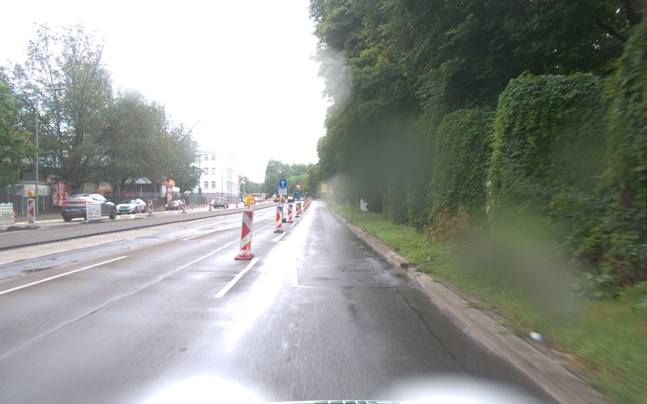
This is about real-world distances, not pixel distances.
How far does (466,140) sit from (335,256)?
20.0 feet

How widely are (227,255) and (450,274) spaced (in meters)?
7.16

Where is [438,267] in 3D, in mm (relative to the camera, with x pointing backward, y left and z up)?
(-11086, -2239, -1338)

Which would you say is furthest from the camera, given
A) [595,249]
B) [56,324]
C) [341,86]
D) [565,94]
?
[341,86]

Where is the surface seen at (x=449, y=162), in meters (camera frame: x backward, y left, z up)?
(-18.11, -4.00, 1.16)

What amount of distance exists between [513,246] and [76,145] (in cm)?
6053

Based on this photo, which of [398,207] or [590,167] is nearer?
[590,167]

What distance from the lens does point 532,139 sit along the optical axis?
520 inches

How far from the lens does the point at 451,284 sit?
30.3 ft

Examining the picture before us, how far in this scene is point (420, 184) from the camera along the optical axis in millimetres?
22825

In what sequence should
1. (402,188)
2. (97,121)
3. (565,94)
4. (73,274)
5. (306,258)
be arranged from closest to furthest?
(73,274) < (565,94) < (306,258) < (402,188) < (97,121)

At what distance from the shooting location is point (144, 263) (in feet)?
42.3

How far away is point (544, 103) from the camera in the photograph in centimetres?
1336

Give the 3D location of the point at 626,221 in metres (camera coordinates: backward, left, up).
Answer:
(-8.07, -4.42, -0.32)

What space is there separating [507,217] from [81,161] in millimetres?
62647

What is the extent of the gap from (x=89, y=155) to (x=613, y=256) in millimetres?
55101

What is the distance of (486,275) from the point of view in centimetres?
1027

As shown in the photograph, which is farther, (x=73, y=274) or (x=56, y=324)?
(x=73, y=274)

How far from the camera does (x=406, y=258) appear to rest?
13.2 meters

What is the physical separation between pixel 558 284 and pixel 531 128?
6.42 metres

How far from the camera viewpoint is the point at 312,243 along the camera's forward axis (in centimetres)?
1956

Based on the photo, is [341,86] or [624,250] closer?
[624,250]

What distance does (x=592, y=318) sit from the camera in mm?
5581
